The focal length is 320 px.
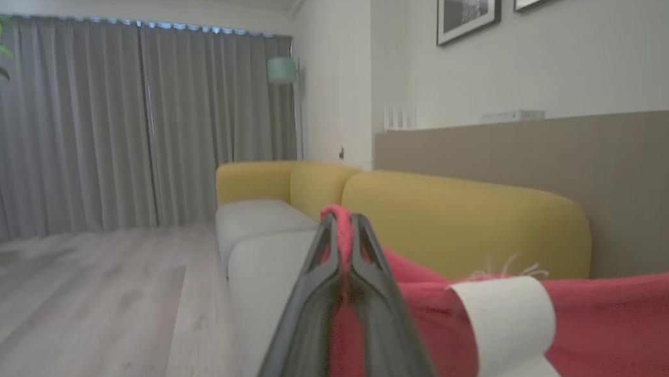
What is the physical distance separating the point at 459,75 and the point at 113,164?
10.930 ft

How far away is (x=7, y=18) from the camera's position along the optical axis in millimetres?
2782

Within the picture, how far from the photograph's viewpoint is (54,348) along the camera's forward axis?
1278 mm

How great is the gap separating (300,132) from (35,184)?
2667 millimetres

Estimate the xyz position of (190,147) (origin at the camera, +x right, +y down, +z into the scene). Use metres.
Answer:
(-1.571, -0.448, 3.475)

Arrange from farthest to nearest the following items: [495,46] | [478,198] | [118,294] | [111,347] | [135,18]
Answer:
[135,18] → [118,294] → [495,46] → [111,347] → [478,198]

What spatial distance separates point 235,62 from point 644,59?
3482 mm

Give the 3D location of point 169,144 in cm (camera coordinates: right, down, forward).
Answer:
(-176.3, -46.6, 339.3)

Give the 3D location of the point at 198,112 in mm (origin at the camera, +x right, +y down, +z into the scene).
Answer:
(-1479, -825, 3461)

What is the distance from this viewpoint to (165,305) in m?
1.658

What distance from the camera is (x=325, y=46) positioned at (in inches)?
107.04

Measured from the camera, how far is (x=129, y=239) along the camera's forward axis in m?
2.933

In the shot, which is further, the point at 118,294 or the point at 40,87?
the point at 40,87

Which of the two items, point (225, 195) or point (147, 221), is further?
point (147, 221)

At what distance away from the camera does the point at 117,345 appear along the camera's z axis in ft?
4.307

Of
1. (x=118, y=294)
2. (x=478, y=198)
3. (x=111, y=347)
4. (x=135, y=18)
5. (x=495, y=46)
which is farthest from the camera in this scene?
(x=135, y=18)

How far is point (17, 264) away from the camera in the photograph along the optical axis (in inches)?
89.48

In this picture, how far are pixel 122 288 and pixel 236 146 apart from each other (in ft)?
6.820

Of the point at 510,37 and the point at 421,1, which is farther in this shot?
the point at 421,1

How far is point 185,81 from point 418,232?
10.619ft

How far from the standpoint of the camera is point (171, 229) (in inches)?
126.90

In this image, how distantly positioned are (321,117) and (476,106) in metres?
1.582

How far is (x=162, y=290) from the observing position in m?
1.832
